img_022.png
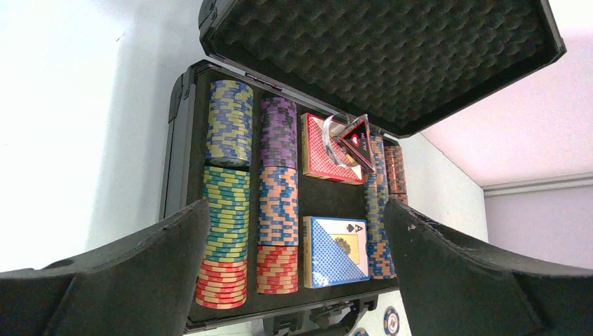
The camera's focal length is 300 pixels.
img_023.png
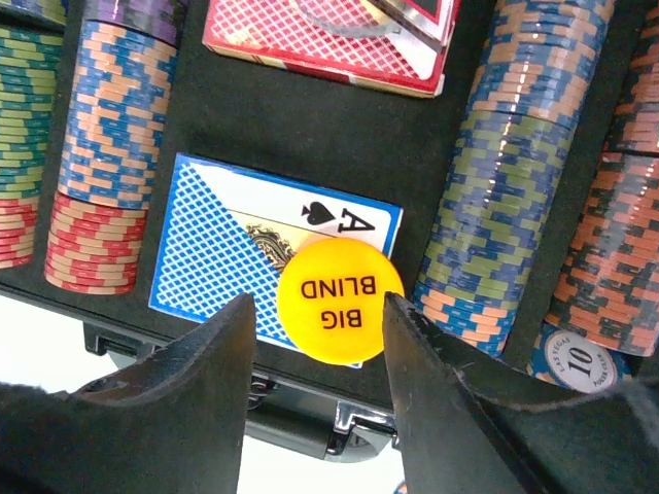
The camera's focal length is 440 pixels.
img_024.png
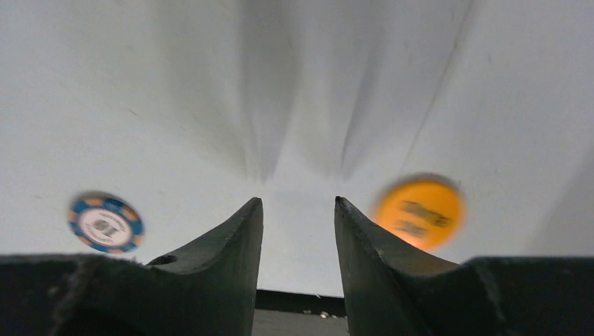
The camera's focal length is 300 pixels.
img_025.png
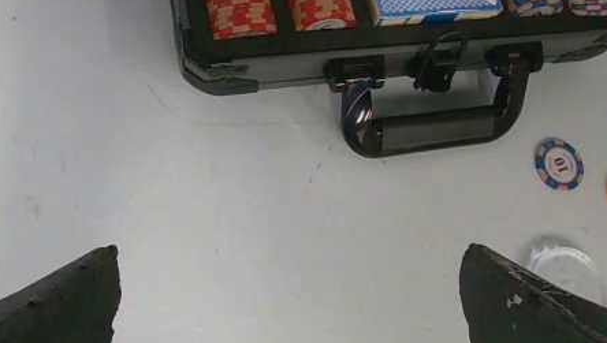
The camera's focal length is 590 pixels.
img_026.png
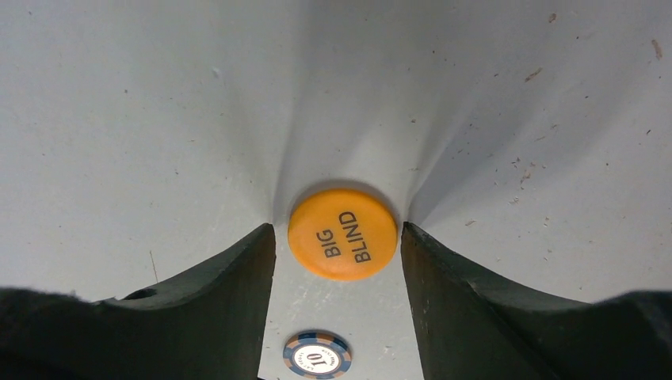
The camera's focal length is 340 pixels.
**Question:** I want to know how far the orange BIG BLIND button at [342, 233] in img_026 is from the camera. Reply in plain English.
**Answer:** It's about 14.6cm away.

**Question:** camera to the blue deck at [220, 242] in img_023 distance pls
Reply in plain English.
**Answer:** Close to 17.3cm.

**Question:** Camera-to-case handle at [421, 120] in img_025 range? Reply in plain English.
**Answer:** 40.3cm, roughly.

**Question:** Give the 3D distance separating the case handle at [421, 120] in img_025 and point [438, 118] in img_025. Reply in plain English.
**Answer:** Somewhere around 1.3cm.

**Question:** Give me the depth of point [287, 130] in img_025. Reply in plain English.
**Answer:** The depth is 40.1cm.

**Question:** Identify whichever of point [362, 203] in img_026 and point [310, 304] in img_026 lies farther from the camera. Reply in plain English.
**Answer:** That's point [310, 304] in img_026.

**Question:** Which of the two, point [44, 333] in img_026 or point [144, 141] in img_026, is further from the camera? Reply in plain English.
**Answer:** The more distant is point [144, 141] in img_026.

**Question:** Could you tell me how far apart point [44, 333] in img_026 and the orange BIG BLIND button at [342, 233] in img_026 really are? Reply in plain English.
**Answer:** It comes to 11.5cm.

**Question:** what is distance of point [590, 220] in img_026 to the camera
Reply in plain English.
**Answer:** It's roughly 14.1cm from the lens.

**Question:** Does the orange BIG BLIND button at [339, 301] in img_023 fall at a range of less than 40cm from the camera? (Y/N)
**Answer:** Y

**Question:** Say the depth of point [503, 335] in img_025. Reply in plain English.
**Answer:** It's about 11.7cm away.

